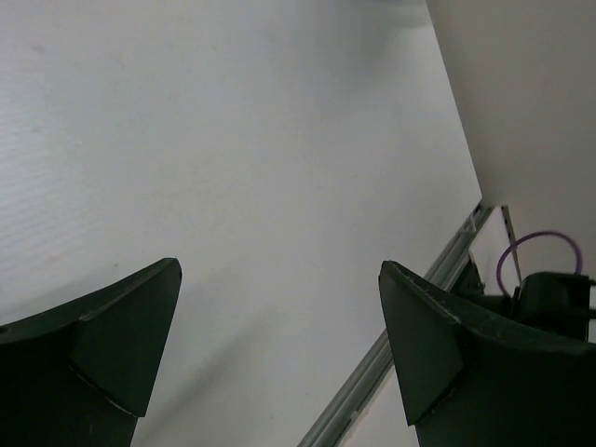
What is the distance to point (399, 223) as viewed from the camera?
42.1cm

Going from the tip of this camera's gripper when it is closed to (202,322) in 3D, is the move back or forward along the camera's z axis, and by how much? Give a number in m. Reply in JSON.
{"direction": "forward", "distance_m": 0.082}

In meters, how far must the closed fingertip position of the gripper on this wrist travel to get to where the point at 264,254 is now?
0.125

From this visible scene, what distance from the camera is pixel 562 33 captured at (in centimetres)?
51.5

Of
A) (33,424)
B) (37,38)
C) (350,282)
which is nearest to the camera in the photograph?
(33,424)

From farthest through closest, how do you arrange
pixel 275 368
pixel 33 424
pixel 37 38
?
1. pixel 275 368
2. pixel 37 38
3. pixel 33 424

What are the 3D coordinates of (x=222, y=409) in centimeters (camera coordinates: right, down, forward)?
(-4.4, 11.8, 23.4)

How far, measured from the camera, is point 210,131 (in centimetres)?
25.4

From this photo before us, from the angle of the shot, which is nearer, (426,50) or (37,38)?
(37,38)

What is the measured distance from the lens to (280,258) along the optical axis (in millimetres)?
285

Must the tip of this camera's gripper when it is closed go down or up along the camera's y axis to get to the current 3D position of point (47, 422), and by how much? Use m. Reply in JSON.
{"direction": "down", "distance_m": 0.022}

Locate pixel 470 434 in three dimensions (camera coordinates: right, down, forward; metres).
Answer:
(0.038, 0.044, 0.077)

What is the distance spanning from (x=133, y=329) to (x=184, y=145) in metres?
0.157

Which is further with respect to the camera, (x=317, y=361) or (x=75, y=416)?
(x=317, y=361)

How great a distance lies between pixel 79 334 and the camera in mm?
80

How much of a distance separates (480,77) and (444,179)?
20.8 centimetres

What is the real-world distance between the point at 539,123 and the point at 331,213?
18.15 inches

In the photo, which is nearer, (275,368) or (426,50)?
(275,368)

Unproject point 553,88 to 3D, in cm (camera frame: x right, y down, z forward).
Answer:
(39.9, -21.1, 54.8)

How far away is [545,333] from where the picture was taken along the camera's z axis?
75 mm

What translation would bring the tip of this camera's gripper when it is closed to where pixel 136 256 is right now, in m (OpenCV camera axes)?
(-0.083, 0.000, 0.058)

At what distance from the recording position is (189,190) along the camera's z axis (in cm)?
23.6

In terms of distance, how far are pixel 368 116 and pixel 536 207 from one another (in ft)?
1.421

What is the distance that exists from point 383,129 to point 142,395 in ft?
1.250

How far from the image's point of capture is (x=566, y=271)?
667mm

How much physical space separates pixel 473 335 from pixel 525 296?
1.278 feet

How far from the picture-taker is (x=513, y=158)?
62.4 centimetres
